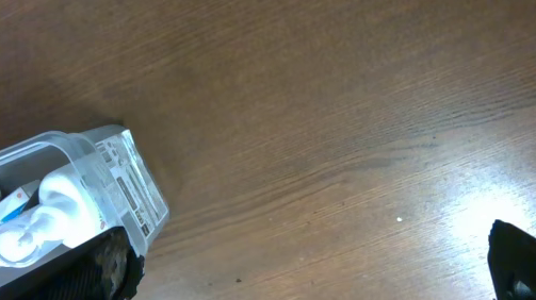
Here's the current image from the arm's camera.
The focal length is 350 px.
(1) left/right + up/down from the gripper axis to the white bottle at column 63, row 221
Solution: left 16.7 cm / down 9.6 cm
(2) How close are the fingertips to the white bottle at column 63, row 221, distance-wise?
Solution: 22.6 cm
